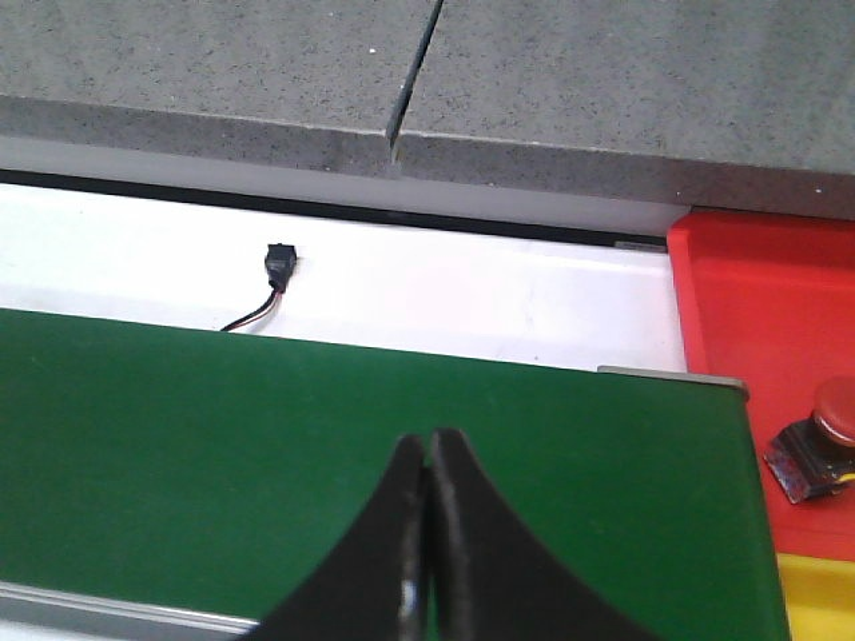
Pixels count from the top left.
**Question:** Break down the path from the hand to the yellow tray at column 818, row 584 into its three gripper-frame parts. Answer in a sentence.
**Answer:** The gripper-frame move from the fingertips to the yellow tray is 0.194 meters to the right, 0.178 meters down and 0.167 meters forward.

**Question:** Where does the red button sit laterally compared with the fingertips? Answer in a sentence.
**Answer:** The sideways correction needed to align the end effector with the red button is 0.207 meters to the right.

**Question:** Would a 0.4 meters advance of the TCP along its approach vector fall short of the red button? (Y/N)
**Answer:** N

